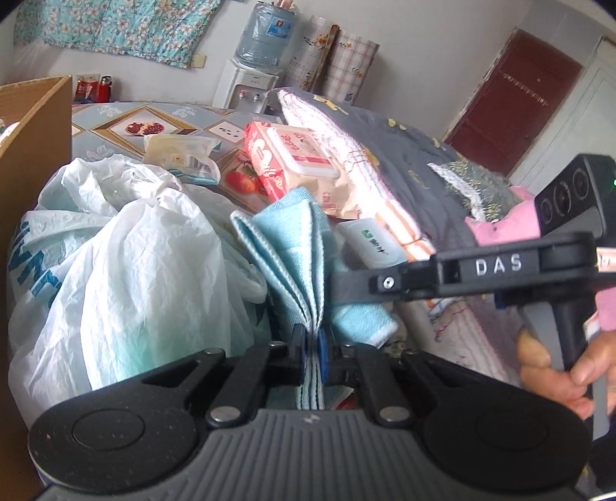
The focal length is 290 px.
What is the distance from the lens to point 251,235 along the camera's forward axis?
0.508 ft

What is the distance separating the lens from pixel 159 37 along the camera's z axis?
3.595 feet

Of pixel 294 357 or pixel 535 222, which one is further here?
pixel 535 222

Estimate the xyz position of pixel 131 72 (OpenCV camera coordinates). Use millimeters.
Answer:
(-1086, -1115, 1192)

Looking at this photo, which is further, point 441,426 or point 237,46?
point 237,46

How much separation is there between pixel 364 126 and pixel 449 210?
0.848ft

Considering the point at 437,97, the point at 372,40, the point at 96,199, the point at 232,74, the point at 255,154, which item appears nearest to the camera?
the point at 96,199

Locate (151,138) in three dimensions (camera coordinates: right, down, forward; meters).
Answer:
(-0.212, -0.158, 0.314)

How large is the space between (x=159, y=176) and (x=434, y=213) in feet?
1.41

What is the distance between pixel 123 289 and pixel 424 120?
2.73m

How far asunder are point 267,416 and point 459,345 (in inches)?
10.44

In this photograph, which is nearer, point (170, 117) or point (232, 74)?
point (170, 117)

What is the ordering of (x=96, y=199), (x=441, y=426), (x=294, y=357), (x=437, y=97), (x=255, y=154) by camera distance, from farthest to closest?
(x=437, y=97) → (x=255, y=154) → (x=96, y=199) → (x=294, y=357) → (x=441, y=426)

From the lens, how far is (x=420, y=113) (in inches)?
86.05

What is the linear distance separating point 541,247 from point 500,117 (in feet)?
9.20

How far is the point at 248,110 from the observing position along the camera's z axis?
4.857 feet

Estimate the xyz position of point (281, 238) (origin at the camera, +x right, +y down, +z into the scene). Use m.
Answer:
(-0.017, -0.011, 0.155)

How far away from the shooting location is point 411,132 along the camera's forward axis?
696mm

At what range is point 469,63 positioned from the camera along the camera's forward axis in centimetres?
185.6

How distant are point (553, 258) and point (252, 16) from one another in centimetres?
170.3

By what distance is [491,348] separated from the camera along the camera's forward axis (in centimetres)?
26.3

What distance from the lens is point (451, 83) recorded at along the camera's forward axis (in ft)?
6.58

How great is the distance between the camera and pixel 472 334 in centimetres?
26.6
